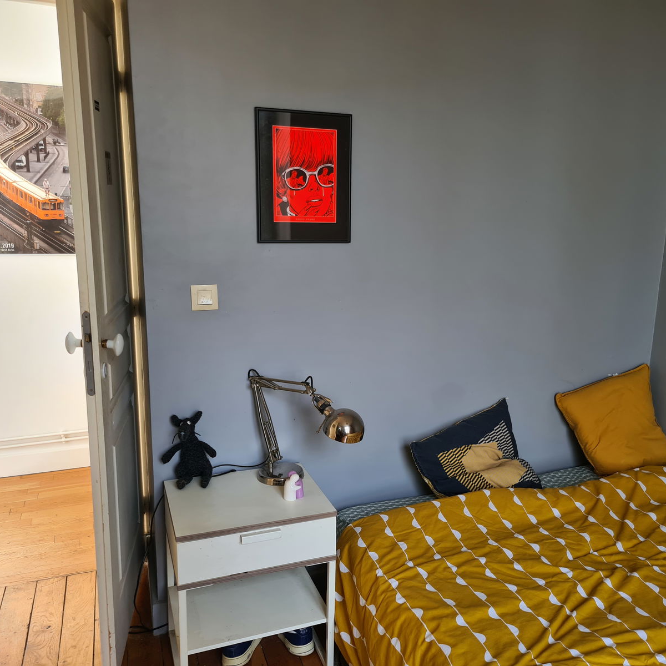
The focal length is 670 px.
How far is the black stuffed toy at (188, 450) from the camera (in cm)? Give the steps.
Endpoints: (201, 411), (201, 487)
Physical size ~ 24.1 cm
Size in pixels = 487 - 411 = 76 px
Depth = focal length * physical size / size in pixels = 670 * 24.1 / 76 = 212.5 cm
